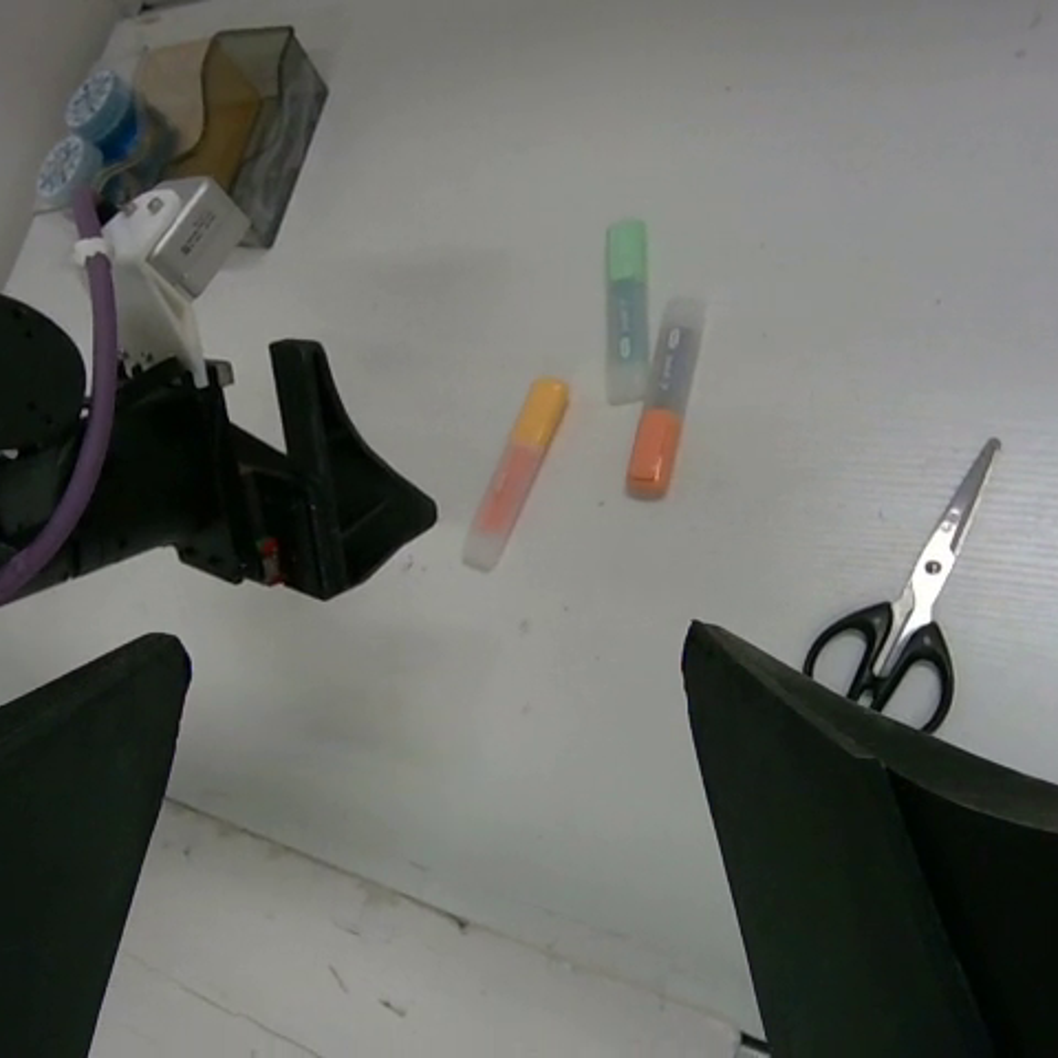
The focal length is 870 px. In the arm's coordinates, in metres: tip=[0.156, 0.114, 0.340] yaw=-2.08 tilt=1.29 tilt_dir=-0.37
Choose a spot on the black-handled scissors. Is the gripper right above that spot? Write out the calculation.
Black-handled scissors: at (902, 633)
Spot straight below the gripper: (746, 799)
Offset right in the picture ≈ 0.081 m
Offset up in the picture ≈ 0.070 m
Picture right, in the arm's axes = (cos(yaw), sin(yaw)) = (cos(-2.08), sin(-2.08)) = (-0.487, -0.873)
Picture up, in the arm's axes = (-sin(yaw), cos(yaw)) = (0.873, -0.487)
Move = offset right × picture right + offset up × picture up = 0.081 × (-0.487, -0.873) + 0.070 × (0.873, -0.487) = (0.022, -0.105) m
New position = tip + move = (0.156, 0.114) + (0.022, -0.105) = (0.178, 0.009) m
Length of the move = √(0.022² + (-0.105)²) = 0.107 m
Lined up (within 0.02 m)? 0.107 ≥ 0.02, so no
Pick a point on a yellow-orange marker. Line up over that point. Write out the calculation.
Yellow-orange marker: at (549, 395)
Spot straight below the gripper: (746, 799)
Offset right in the picture ≈ -0.081 m
Offset up in the picture ≈ 0.232 m
Picture right, in the arm's axes = (cos(yaw), sin(yaw)) = (cos(-2.08), sin(-2.08)) = (-0.487, -0.873)
Picture up, in the arm's axes = (-sin(yaw), cos(yaw)) = (0.873, -0.487)
Move = offset right × picture right + offset up × picture up = -0.081 × (-0.487, -0.873) + 0.232 × (0.873, -0.487) = (0.242, -0.042) m
New position = tip + move = (0.156, 0.114) + (0.242, -0.042) = (0.398, 0.072) m
Length of the move = √(0.242² + (-0.042)²) = 0.246 m
Lined up already (within 0.02 m)? 0.246 ≥ 0.02, so no
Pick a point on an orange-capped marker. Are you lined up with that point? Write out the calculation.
Orange-capped marker: at (675, 353)
Spot straight below the gripper: (746, 799)
Offset right in the picture ≈ -0.007 m
Offset up in the picture ≈ 0.241 m
Picture right, in the arm's axes = (cos(yaw), sin(yaw)) = (cos(-2.08), sin(-2.08)) = (-0.487, -0.873)
Picture up, in the arm's axes = (-sin(yaw), cos(yaw)) = (0.873, -0.487)
Move = offset right × picture right + offset up × picture up = -0.007 × (-0.487, -0.873) + 0.241 × (0.873, -0.487) = (0.214, -0.111) m
New position = tip + move = (0.156, 0.114) + (0.214, -0.111) = (0.370, 0.003) m
Length of the move = √(0.214² + (-0.111)²) = 0.241 m
Lined up (within 0.02 m)? 0.241 ≥ 0.02, so no
